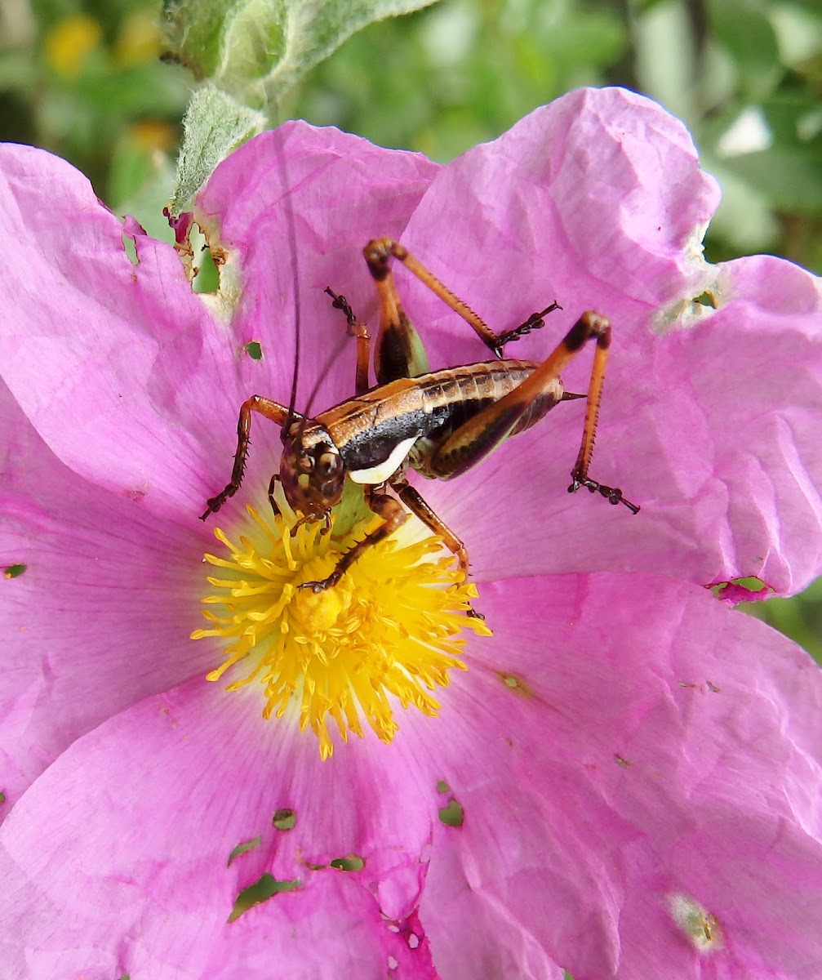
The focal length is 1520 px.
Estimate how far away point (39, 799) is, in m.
0.063
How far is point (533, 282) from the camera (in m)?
0.064
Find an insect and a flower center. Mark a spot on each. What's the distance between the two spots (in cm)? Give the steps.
Insect: at (419, 415), depth ≈ 6.7 cm
Flower center: at (338, 624), depth ≈ 6.7 cm
Difference across the image ≈ 1.0 cm
Depth difference = 6.7 − 6.7 = 0.0 cm
Total distance = √(difference across the image² + depth difference²) = √(1.0² + 0.0²) = 1.0 cm
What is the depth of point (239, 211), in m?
0.062
